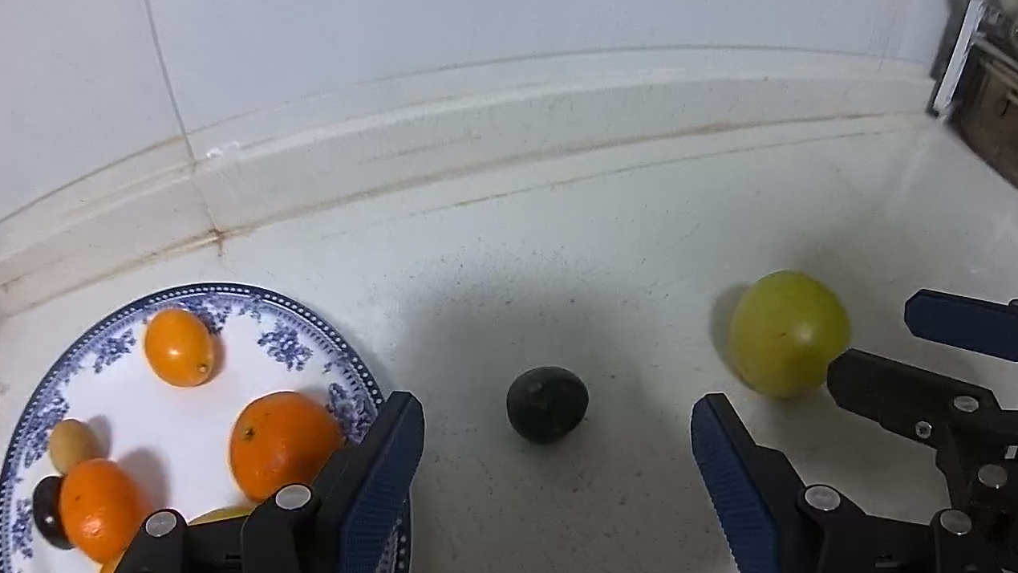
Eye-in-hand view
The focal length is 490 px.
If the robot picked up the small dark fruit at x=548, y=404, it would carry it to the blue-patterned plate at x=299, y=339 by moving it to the left in the frame.
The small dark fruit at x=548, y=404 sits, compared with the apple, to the left in the photo.
